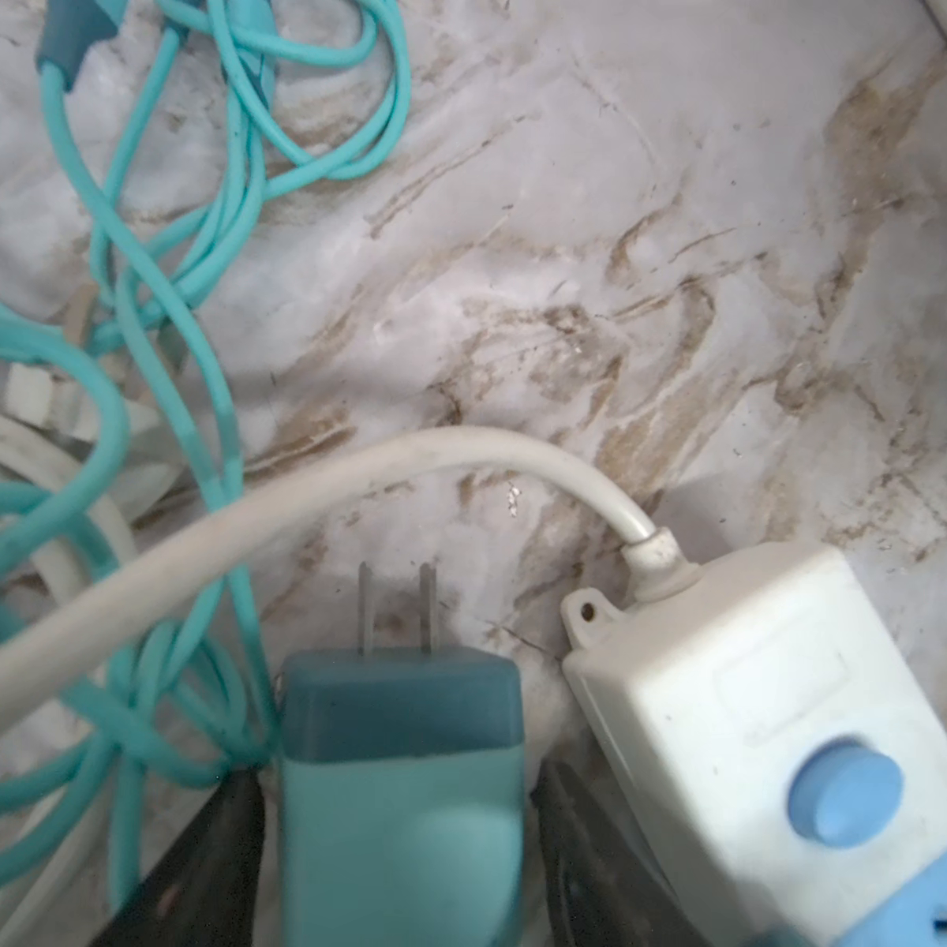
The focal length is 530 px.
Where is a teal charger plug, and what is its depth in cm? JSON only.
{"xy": [400, 786], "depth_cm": 8.1}
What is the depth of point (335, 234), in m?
0.129
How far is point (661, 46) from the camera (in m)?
0.148
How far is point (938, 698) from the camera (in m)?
0.126
